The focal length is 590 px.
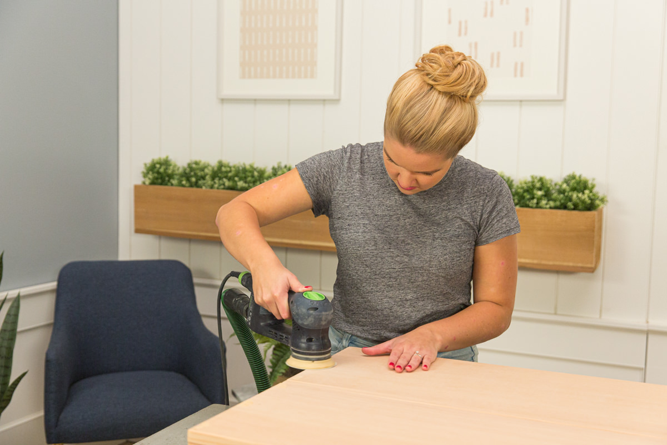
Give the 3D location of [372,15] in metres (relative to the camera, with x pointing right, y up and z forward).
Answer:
(0.16, 0.83, 2.35)

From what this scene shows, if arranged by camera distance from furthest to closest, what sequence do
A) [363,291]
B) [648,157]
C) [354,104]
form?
[354,104]
[648,157]
[363,291]

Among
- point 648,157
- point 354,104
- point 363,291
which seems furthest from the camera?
point 354,104

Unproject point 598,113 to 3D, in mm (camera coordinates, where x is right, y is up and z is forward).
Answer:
(946, 390, 2094)

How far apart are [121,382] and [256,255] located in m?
1.31

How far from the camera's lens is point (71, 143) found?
2.53m

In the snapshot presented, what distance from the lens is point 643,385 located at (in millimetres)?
1026

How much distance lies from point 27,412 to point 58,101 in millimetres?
1281

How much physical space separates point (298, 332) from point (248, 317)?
0.15 metres

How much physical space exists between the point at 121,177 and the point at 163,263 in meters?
0.59

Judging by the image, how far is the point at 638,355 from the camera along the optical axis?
211 cm

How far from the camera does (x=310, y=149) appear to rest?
2502 millimetres

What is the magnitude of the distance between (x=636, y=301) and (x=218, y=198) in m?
1.65

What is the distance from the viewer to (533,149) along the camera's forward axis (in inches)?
86.0

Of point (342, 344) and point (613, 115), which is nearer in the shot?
point (342, 344)

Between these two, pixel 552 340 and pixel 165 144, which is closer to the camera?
pixel 552 340

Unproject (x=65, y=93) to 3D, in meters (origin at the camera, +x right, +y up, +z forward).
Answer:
(-1.14, 0.55, 2.49)

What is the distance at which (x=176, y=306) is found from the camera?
2.43m

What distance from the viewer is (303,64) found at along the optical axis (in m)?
2.46

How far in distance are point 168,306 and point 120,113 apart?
99cm

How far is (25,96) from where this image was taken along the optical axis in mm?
2307

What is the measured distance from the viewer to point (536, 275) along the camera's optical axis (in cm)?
222
